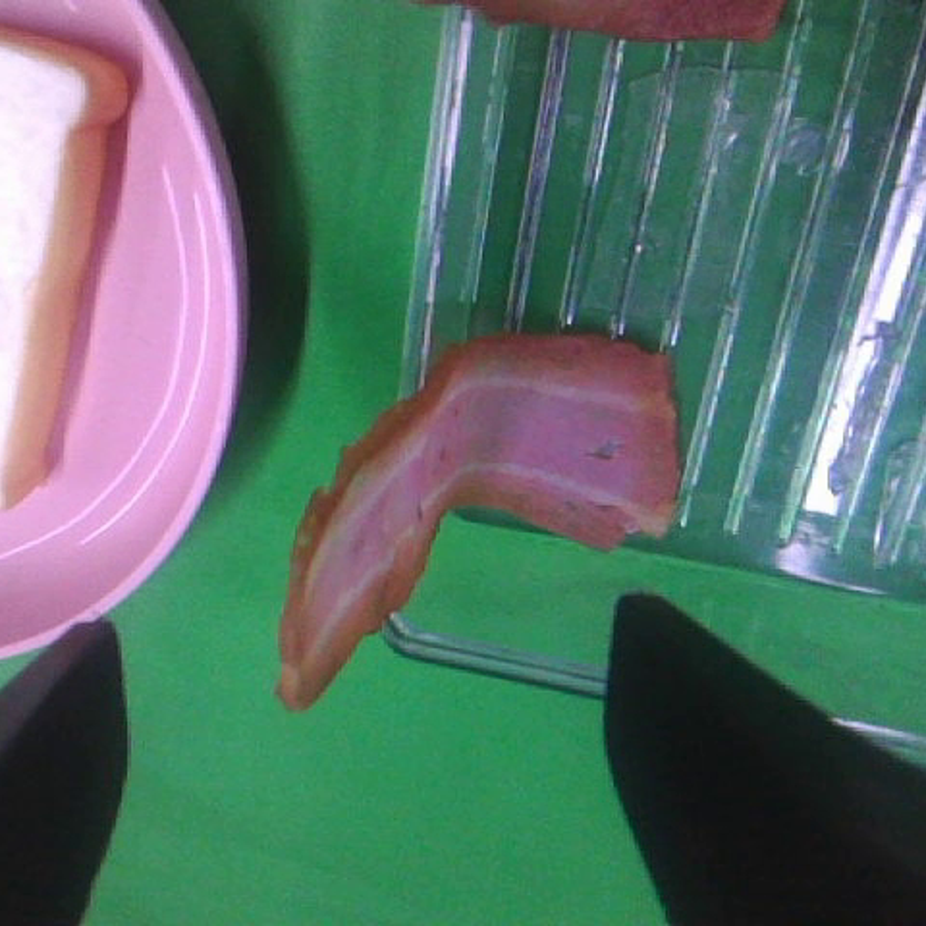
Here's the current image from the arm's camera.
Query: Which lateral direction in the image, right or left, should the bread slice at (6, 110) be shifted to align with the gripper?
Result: right
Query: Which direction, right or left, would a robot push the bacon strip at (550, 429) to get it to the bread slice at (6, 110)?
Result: left
